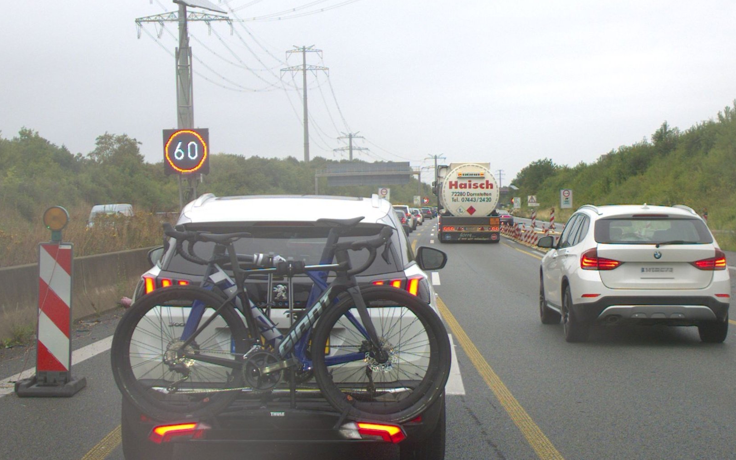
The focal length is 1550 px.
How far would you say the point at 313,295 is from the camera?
813cm

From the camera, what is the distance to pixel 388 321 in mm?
8129

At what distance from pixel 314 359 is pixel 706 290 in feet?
29.8

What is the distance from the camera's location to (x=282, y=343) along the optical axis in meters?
7.75

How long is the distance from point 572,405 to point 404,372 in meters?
4.50

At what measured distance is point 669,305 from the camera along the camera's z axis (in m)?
15.9

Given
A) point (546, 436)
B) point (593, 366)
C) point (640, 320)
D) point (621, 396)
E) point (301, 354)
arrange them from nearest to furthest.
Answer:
1. point (301, 354)
2. point (546, 436)
3. point (621, 396)
4. point (593, 366)
5. point (640, 320)

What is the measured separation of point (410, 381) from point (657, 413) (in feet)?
12.6

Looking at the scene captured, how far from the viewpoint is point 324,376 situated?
762 centimetres

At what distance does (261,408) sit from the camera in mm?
7641

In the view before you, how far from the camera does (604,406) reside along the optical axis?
11827mm

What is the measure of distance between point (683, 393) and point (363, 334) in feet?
17.9

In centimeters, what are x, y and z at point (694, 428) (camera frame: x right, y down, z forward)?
(227, 137, 1084)

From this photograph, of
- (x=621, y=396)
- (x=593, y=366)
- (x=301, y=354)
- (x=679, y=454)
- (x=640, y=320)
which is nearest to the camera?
(x=301, y=354)

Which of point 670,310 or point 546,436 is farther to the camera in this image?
point 670,310

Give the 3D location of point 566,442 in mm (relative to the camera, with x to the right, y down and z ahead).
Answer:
(1295, 1379, 10173)

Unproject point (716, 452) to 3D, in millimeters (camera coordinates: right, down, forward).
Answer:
(2190, 1392, 9780)

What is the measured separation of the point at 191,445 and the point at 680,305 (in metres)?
9.42

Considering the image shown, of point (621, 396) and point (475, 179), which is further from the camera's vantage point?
point (475, 179)

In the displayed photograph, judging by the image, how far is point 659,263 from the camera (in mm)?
16025

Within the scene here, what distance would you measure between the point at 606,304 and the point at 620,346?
1108 mm

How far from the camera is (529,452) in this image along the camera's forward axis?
9698mm

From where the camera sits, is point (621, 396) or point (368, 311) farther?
point (621, 396)
